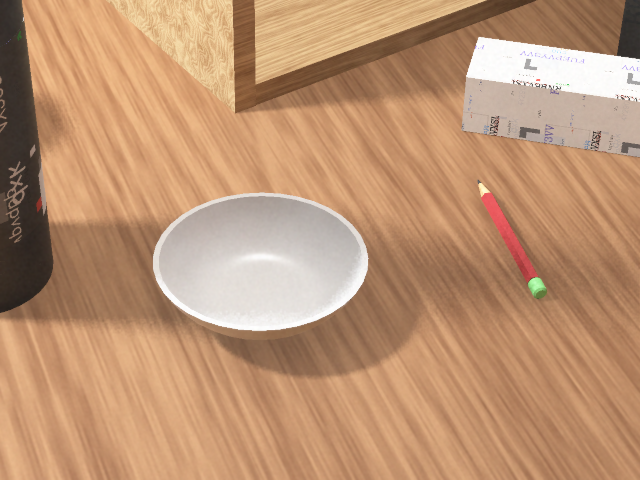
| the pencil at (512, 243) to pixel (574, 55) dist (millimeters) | 147 |
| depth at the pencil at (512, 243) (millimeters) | 826 |
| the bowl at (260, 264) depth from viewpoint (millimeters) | 814 |
